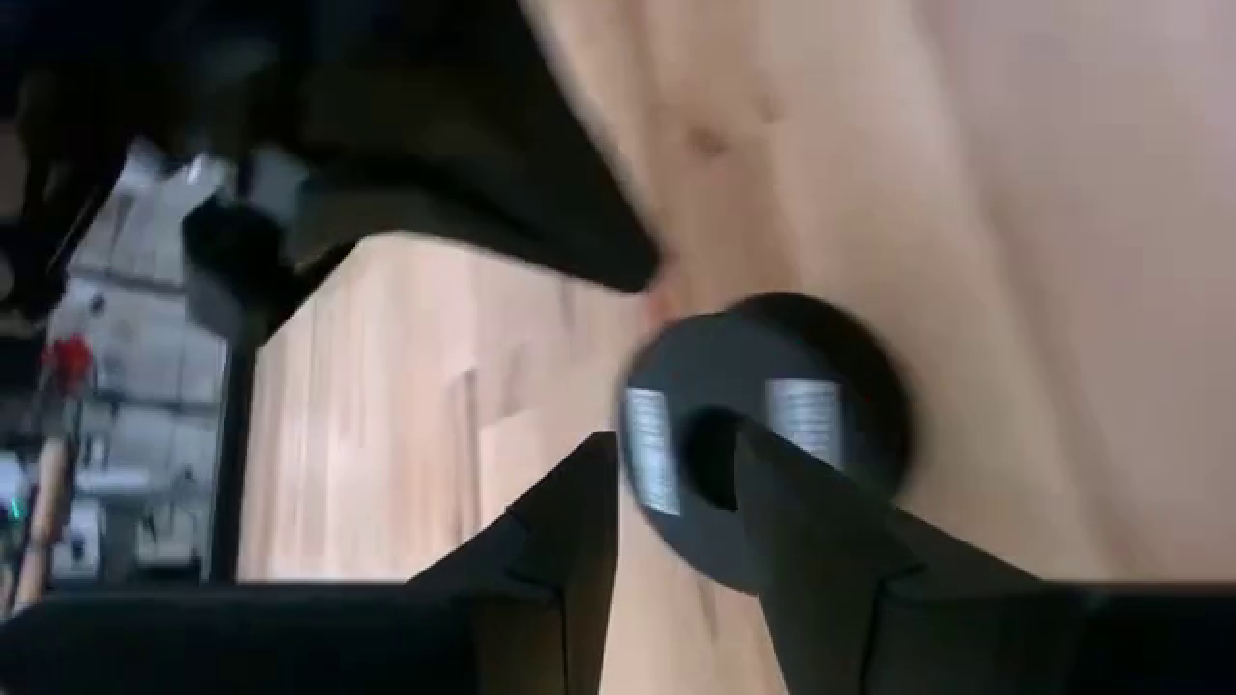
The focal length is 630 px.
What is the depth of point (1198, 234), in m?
0.124
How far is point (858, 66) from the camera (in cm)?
18.6
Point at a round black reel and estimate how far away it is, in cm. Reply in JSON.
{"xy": [779, 363], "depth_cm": 14.2}
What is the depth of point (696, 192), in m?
0.223
